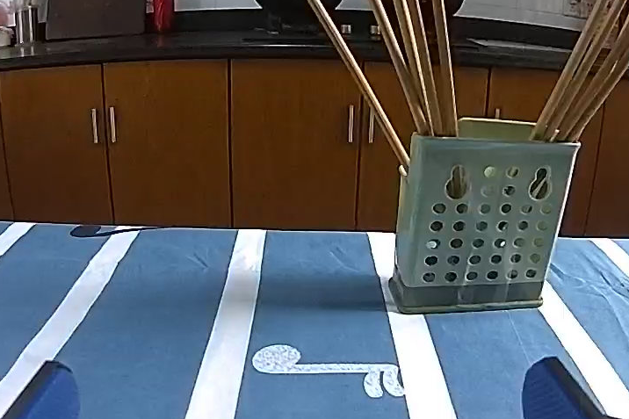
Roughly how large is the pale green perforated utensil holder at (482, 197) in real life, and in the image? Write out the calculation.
Physical size: about 15.1 cm
Edges: (473, 308), (495, 120)
Size in pixels = sqrt((495 - 473)^2 + (308 - 120)^2) = 189 px
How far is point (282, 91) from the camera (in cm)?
147.1
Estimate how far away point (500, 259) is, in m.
0.398
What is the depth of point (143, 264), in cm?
46.8
